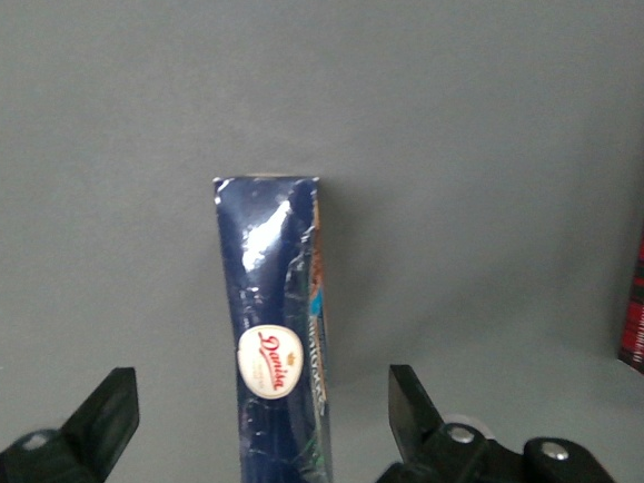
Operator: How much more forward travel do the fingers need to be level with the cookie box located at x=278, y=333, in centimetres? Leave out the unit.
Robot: 2.0
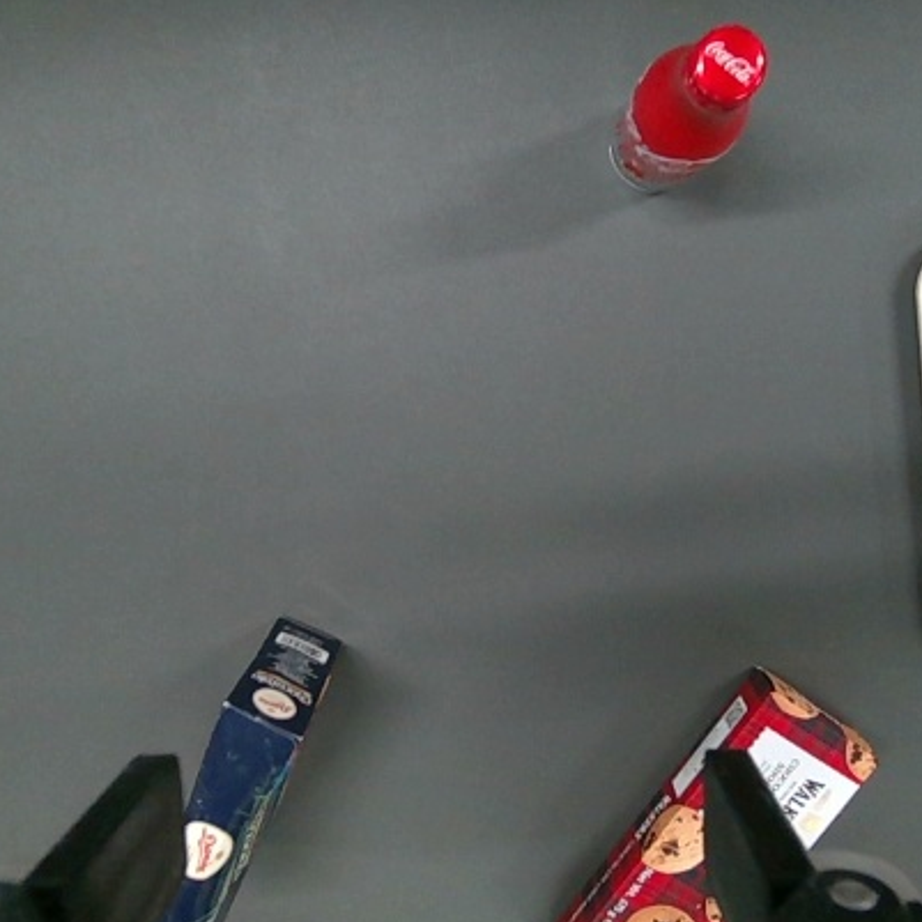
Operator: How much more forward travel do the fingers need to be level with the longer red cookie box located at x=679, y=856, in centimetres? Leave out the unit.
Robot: 33.6
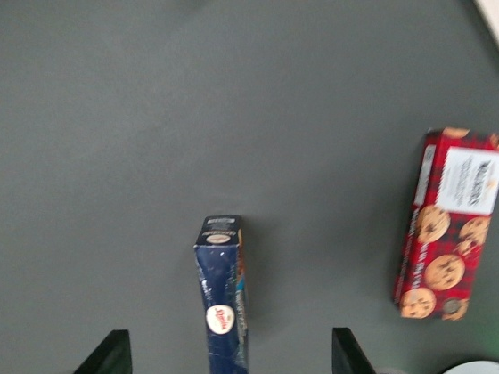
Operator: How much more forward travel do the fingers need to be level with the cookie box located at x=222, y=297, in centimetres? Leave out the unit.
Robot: 15.7
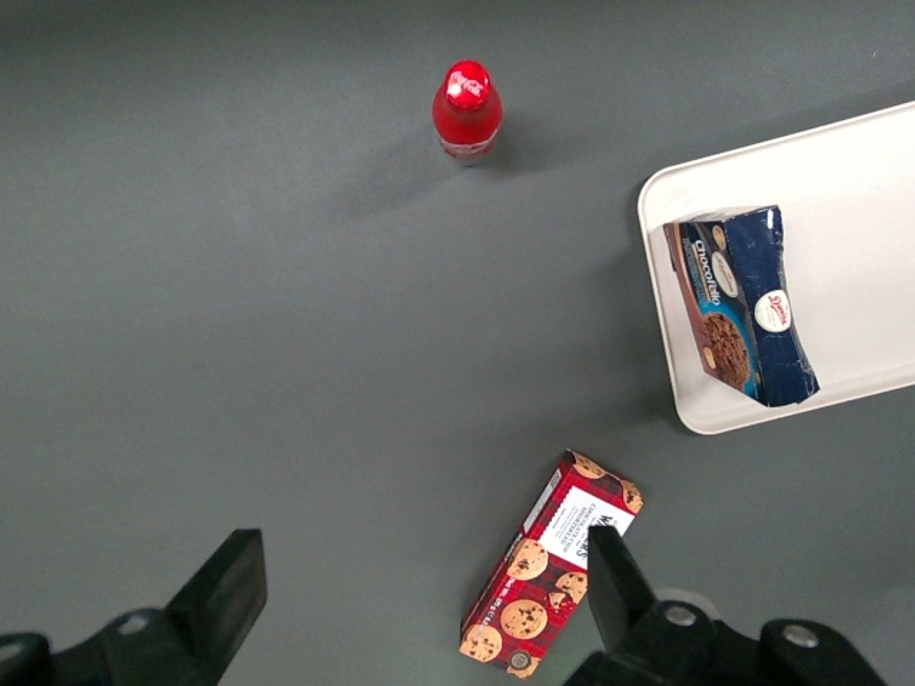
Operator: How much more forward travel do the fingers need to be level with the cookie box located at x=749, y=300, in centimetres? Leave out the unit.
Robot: 24.8
